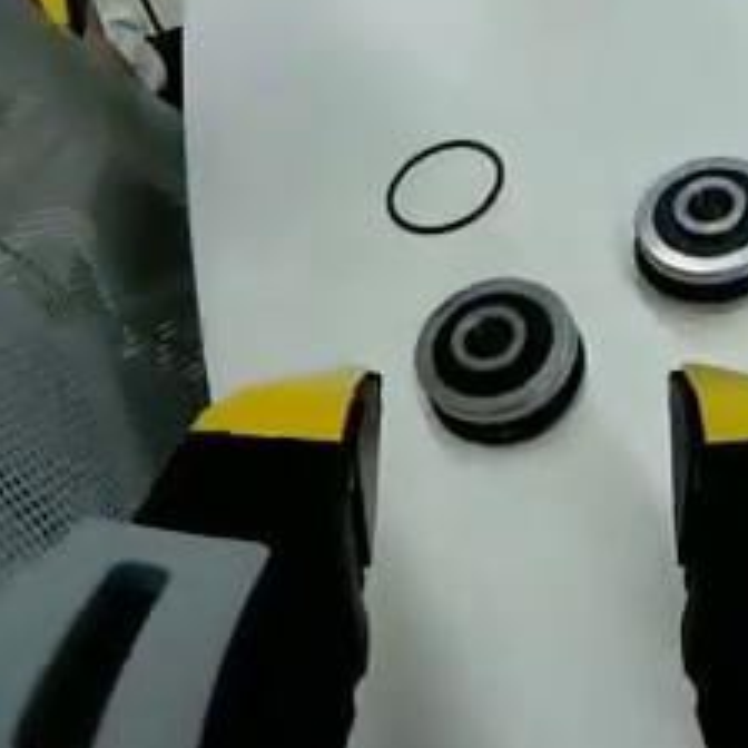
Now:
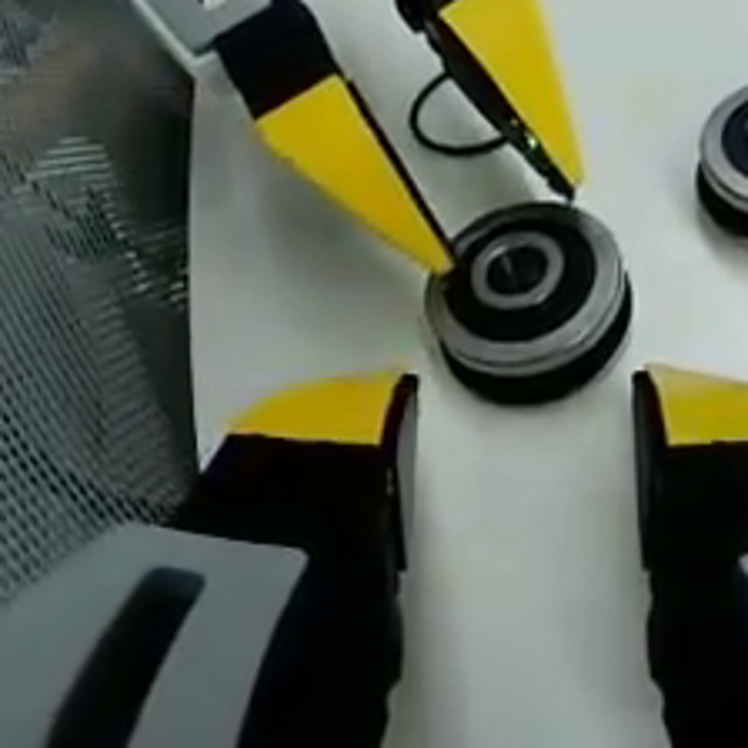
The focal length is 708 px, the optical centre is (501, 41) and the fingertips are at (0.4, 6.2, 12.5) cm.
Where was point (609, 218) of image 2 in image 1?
[561, 290]
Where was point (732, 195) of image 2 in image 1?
[663, 266]
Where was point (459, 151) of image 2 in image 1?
[431, 230]
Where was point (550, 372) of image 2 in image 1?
[519, 419]
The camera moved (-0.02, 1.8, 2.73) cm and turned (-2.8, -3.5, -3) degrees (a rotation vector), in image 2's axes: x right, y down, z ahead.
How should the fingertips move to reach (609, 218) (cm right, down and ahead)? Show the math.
Match in image 1: (561, 290)
Lens distortion: too large to triangulate
Depth ≈ 16.5 cm
Right of the camera ≈ 2.6 cm
Down from the camera ≈ 4.3 cm
Offset = (right, down, depth) − fingertips = (2.6, 4.3, 16.5) − (0.4, 6.2, 12.5) = (2.2, -1.9, 4.0) cm
Would closing now pinch that exact spot? no
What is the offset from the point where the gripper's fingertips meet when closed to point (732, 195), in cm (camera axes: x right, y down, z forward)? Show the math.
Match in image 1: (663, 266)
Lens distortion: too large to triangulate
Depth ≈ 14.0 cm
Right of the camera ≈ 4.8 cm
Down from the camera ≈ 3.2 cm
Offset = (right, down, depth) − fingertips = (4.8, 3.2, 14.0) − (0.4, 6.2, 12.5) = (4.4, -3.0, 1.5) cm
Would closing now pinch that exact spot? no
